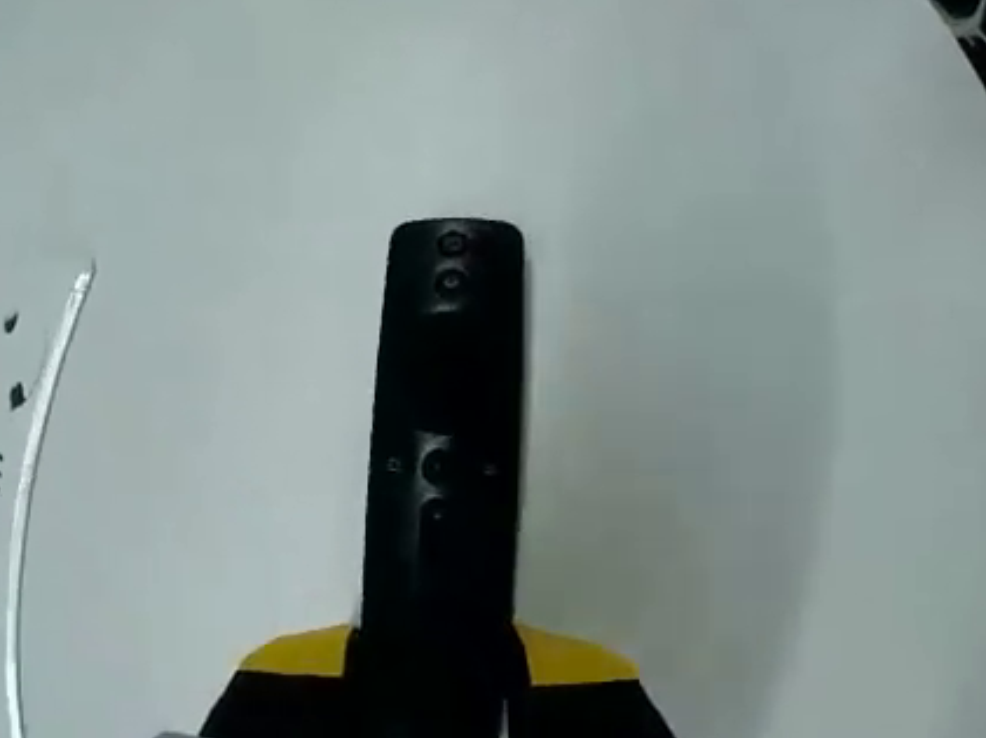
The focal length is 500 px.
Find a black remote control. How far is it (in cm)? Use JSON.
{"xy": [432, 638], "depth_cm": 10.2}
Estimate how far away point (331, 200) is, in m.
0.157
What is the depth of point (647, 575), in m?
0.128
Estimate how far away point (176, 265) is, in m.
0.155
